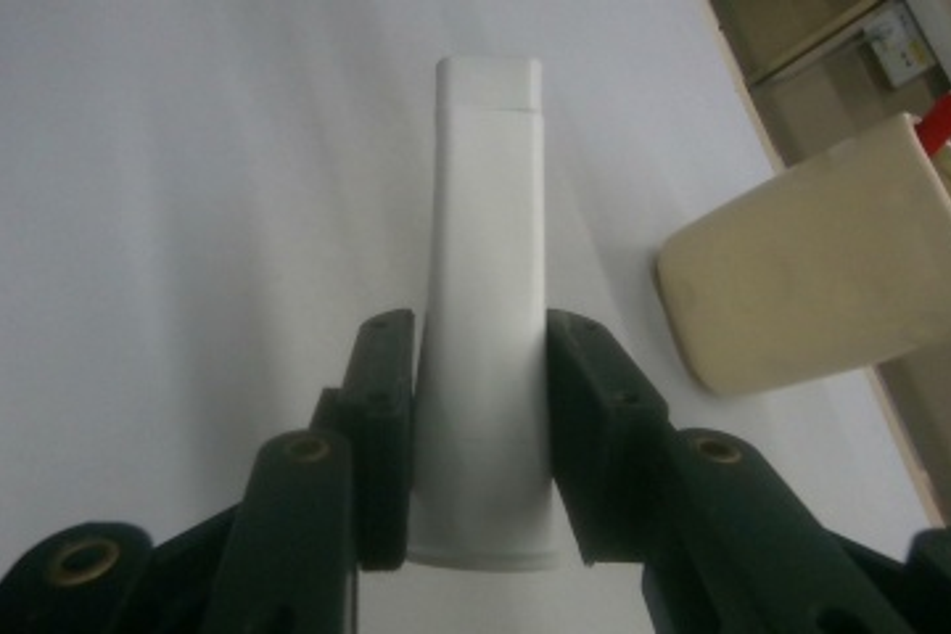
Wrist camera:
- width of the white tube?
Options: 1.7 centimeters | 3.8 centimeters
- 1.7 centimeters
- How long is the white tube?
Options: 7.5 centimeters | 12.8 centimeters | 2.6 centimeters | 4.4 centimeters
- 7.5 centimeters
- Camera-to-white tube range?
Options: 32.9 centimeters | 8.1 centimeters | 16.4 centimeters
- 8.1 centimeters
